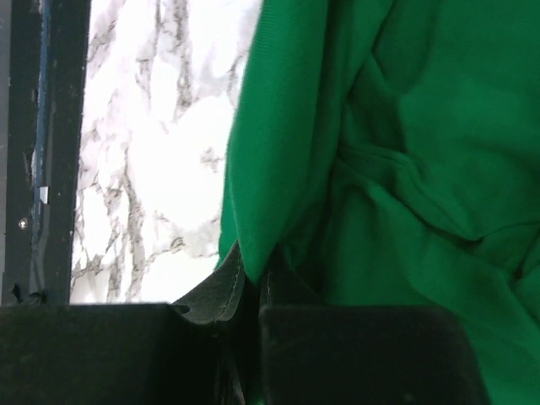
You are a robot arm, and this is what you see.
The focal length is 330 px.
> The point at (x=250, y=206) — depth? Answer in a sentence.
From the lens, the point at (x=250, y=206) is about 11.0 cm away.
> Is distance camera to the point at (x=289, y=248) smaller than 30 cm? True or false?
true
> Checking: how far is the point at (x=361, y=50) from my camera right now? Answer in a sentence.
The point at (x=361, y=50) sits 13.0 cm from the camera.
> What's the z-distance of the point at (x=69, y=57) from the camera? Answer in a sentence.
The distance between the lens and the point at (x=69, y=57) is 26.6 cm.
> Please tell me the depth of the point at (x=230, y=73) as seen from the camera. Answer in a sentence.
The point at (x=230, y=73) has a depth from the camera of 18.1 cm.
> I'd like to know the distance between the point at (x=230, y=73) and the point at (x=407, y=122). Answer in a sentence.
Measured in 3D, the distance from the point at (x=230, y=73) to the point at (x=407, y=122) is 10.2 cm.
